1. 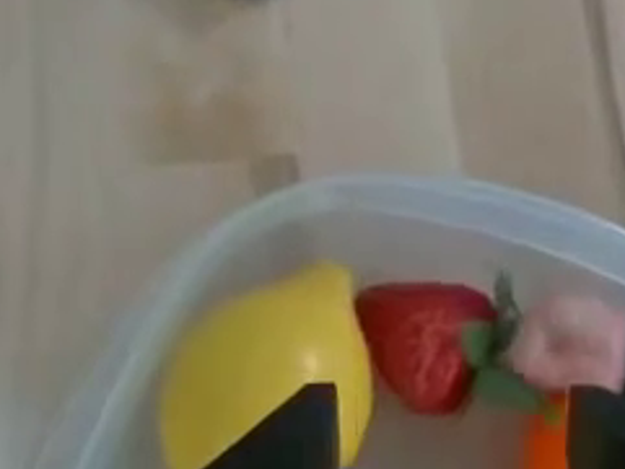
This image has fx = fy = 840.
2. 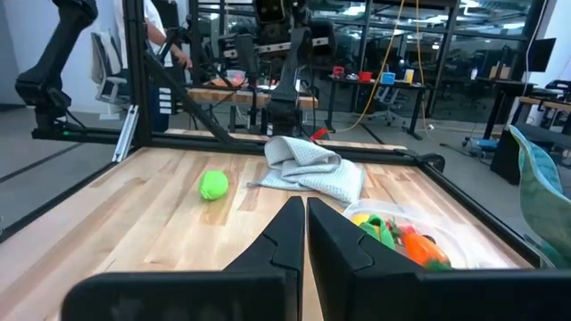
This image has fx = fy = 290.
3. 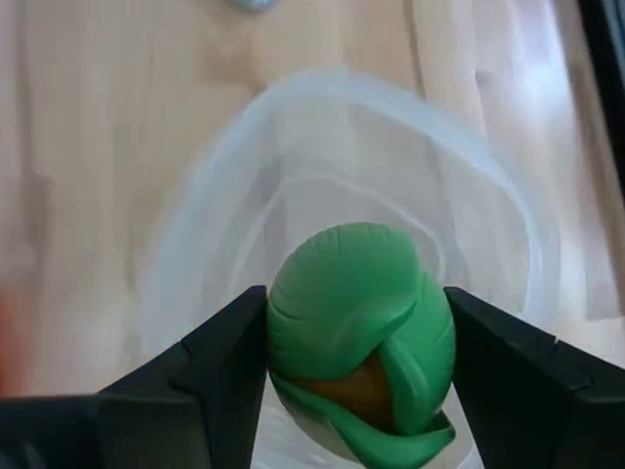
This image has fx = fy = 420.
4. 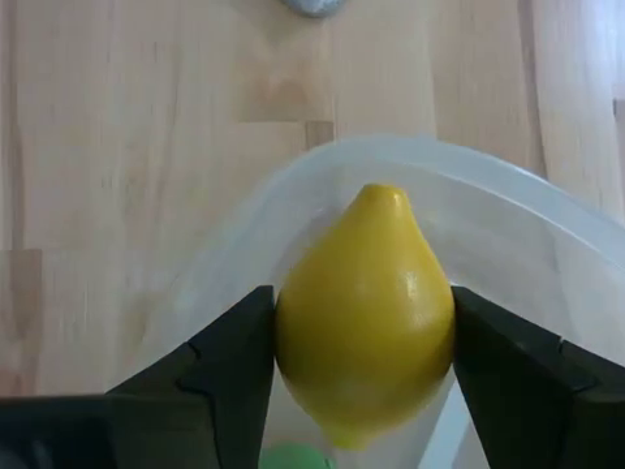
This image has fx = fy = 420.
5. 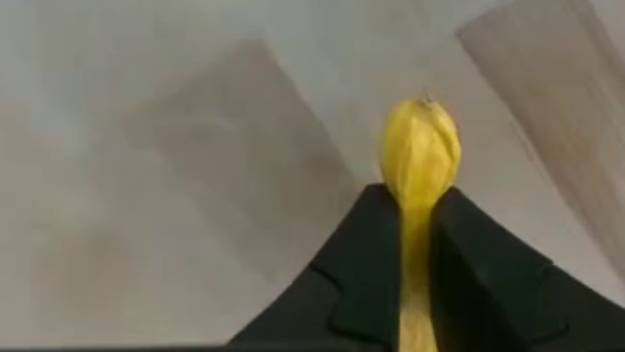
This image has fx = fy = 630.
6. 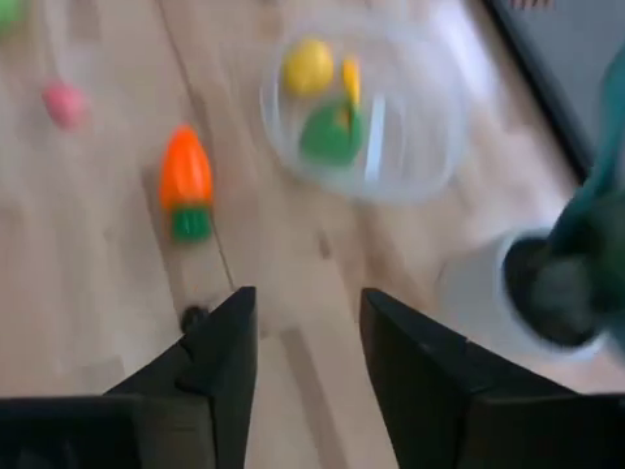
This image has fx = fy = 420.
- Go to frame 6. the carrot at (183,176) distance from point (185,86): 106mm
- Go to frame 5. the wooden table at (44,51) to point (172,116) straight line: 26mm
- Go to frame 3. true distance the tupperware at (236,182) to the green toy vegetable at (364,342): 155mm
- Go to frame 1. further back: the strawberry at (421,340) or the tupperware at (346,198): the tupperware
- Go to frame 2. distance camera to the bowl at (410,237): 397mm
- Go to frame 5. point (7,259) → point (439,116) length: 88mm
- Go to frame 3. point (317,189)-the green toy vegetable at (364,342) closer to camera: the green toy vegetable at (364,342)
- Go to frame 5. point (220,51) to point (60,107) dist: 32mm
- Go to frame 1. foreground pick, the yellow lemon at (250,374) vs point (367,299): the yellow lemon at (250,374)
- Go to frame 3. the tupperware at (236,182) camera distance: 218mm
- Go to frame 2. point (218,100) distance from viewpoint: 1705mm
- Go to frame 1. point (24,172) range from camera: 212mm
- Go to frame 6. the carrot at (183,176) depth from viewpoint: 303mm
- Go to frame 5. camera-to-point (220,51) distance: 116mm
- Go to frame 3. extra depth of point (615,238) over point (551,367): 202mm
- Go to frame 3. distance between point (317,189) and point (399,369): 158mm
